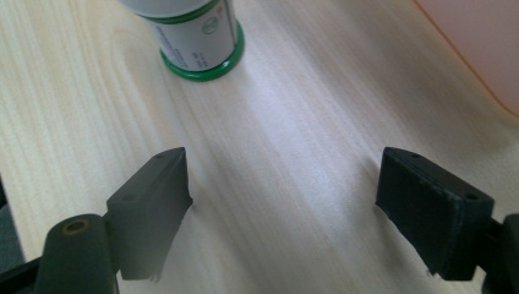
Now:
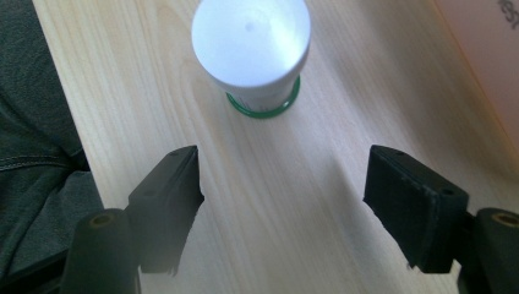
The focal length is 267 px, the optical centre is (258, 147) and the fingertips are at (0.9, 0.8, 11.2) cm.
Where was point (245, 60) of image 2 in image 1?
out of view
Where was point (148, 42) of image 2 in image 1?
[75, 15]
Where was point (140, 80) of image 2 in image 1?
[64, 54]
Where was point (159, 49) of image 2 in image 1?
[87, 21]
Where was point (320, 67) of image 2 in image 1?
[263, 23]
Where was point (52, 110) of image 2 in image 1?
out of view
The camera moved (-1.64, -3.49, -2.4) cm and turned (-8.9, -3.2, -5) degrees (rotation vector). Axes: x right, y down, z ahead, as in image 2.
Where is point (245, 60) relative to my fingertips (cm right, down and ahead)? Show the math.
Same point in image 1: out of view, so can't triangulate
Depth ≈ 8.6 cm
Right of the camera = (x − centre x) × depth / focal length = (245 − 258) × 8.6 / 267 = -0.4 cm
Down from the camera = (y − centre y) × depth / focal length = (60 − 147) × 8.6 / 267 = -2.8 cm
Offset = (right, down, depth) − fingertips = (-0.4, -2.8, 8.6) − (0.9, 0.8, 11.2) = (-1.3, -3.6, -2.6) cm
Between the fingers? no
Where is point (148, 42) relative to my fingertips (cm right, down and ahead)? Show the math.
Same point in image 1: (75, 15)
Lens distortion: small
With the camera's turn undone = (75, 15) rotated by (8.9, 3.2, 5) degrees = (94, -52)
Shift in y = -52 − 42 = -94 px
Pixels from centre = -52 − 147 = -199 px
Depth = (focal length × move down − pixels from centre × move ahead) / shift = (267 × (-3.49) − (-199) × (-2.4)) / (-94) = (-931.83 − 477.6) / (-94) = -1409.43 / (-94) = 15.0 cm
Right of the camera = (x − centre x) × depth / focal length = (148 − 258) × 15.0 / 267 = -6.2 cm
Down from the camera = (y − centre y) × depth / focal length = (42 − 147) × 15.0 / 267 = -5.9 cm
Offset = (right, down, depth) − fingertips = (-6.2, -5.9, 15.0) − (0.9, 0.8, 11.2) = (-7.1, -6.7, 3.8) cm
Between the fingers? no
